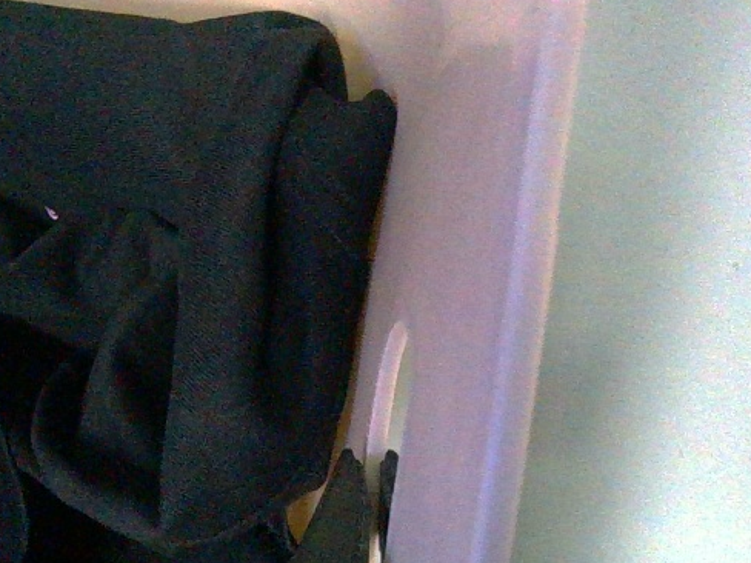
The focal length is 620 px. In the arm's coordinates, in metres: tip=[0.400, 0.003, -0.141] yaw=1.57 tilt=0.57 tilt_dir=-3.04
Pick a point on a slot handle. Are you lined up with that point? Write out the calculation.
Slot handle: at (387, 386)
Where the gripper would land: (348, 448)
Gap right in the picture ≈ 0.005 m
Gap up in the picture ≈ 0.013 m
Picture right, in the arm's axes = (cos(yaw), sin(yaw)) = (cos(1.57), sin(1.57)) = (0.001, 1.000)
Picture up, in the arm's axes = (-sin(yaw), cos(yaw)) = (-1.000, 0.001)
Move = gap right × picture right + gap up × picture up = 0.005 × (0.001, 1.000) + 0.013 × (-1.000, 0.001) = (-0.013, 0.005) m
New position = tip + move = (0.400, 0.003) + (-0.013, 0.005) = (0.387, 0.008) m
Distance to move = √((-0.013)² + 0.005²) = 0.014 m
Lined up (within 0.02 m)? 0.014 < 0.02, so yes
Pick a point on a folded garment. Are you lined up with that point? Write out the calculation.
Folded garment: at (42, 262)
Where the gripper would land: (348, 448)
Gap right in the picture ≈ -0.106 m
Gap up in the picture ≈ 0.049 m
Picture right, in the arm's axes = (cos(yaw), sin(yaw)) = (cos(1.57), sin(1.57)) = (0.001, 1.000)
Picture up, in the arm's axes = (-sin(yaw), cos(yaw)) = (-1.000, 0.001)
Move = gap right × picture right + gap up × picture up = -0.106 × (0.001, 1.000) + 0.049 × (-1.000, 0.001) = (-0.049, -0.106) m
New position = tip + move = (0.400, 0.003) + (-0.049, -0.106) = (0.351, -0.103) m
Distance to move = √((-0.049)² + (-0.106)²) = 0.117 m
Lined up (within 0.02 m)? 0.117 ≥ 0.02, so no
